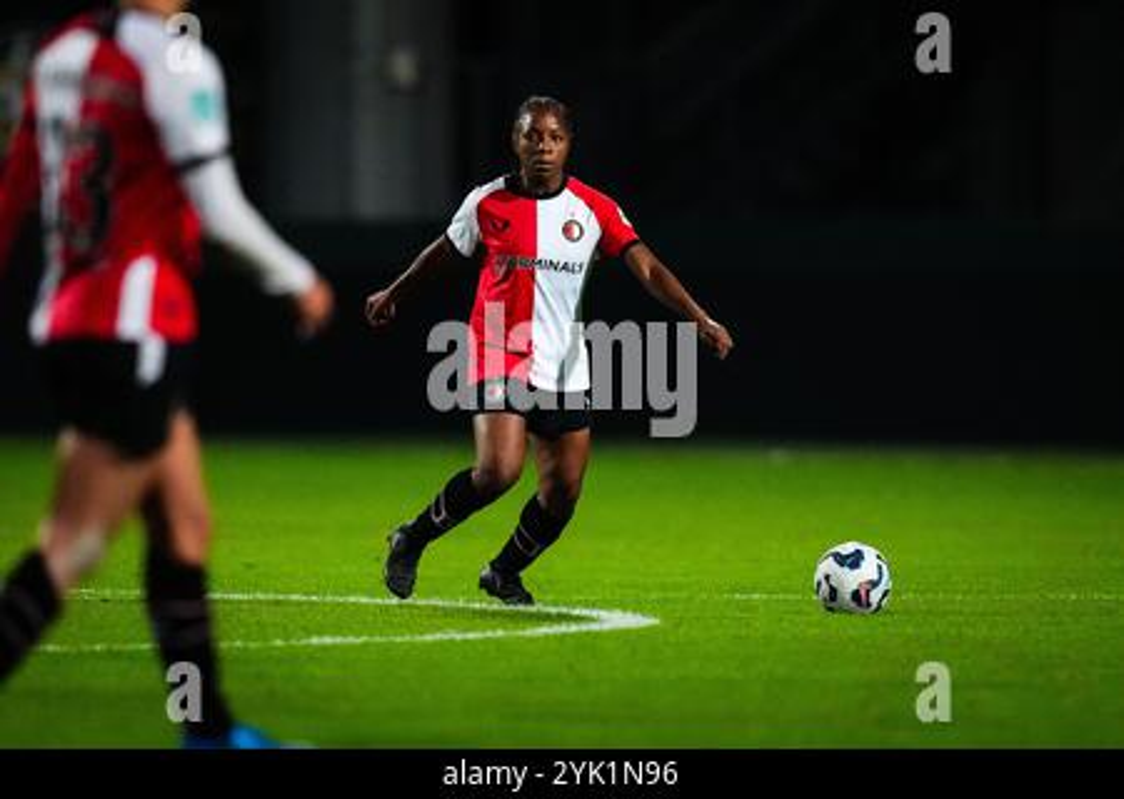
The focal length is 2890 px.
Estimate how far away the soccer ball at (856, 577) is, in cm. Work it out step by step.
Edge pixels: (813, 577), (891, 577)
True span ≈ 32.3 cm
Span in the image = 891 − 813 = 78 px
Depth = focal length × true span ÷ span in the image = 2890 × 32.3 ÷ 78 = 1196.8 cm
